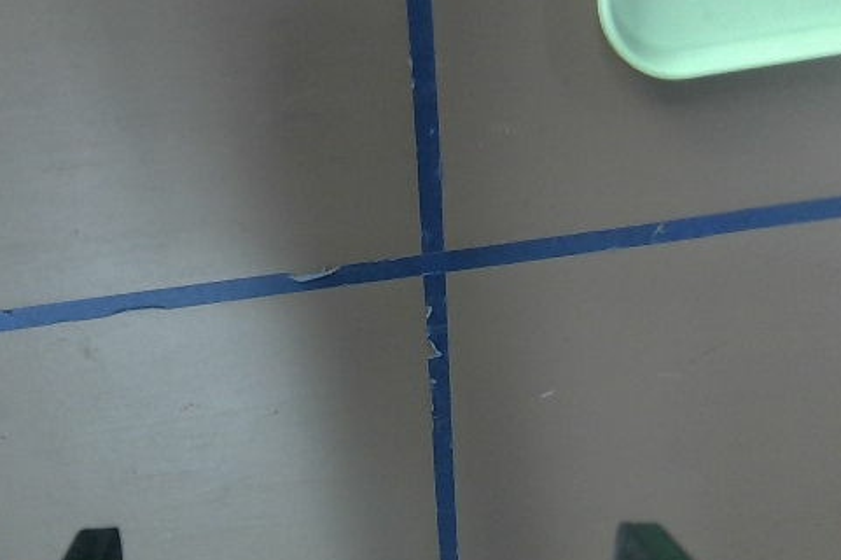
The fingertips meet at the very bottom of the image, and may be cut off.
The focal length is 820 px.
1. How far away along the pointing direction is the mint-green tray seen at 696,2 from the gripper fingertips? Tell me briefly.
Something like 200 mm.
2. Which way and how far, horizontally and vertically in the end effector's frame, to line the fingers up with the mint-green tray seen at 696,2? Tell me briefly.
The gripper should go 138 mm right and 138 mm up.
